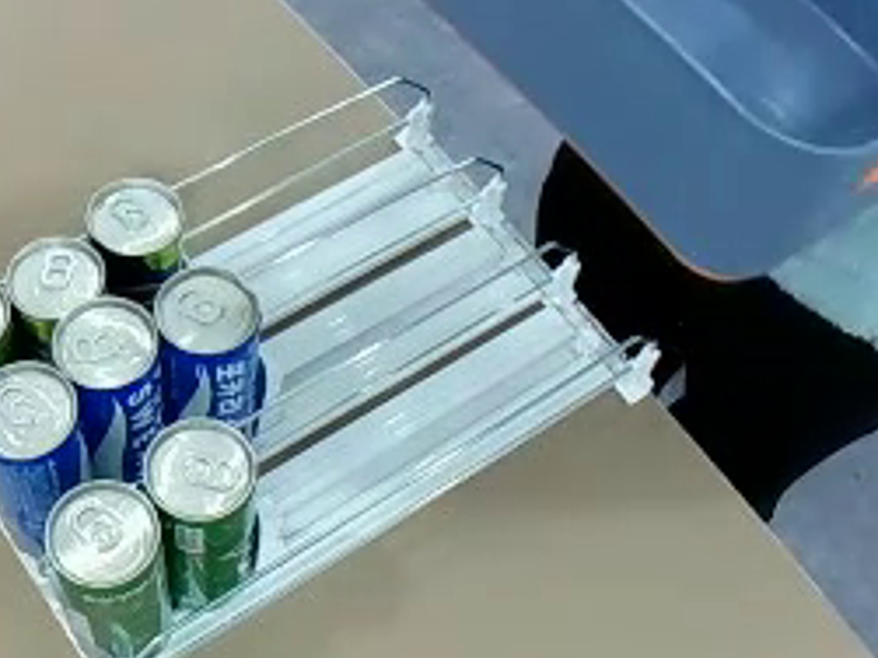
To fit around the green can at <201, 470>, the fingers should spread 4 cm.
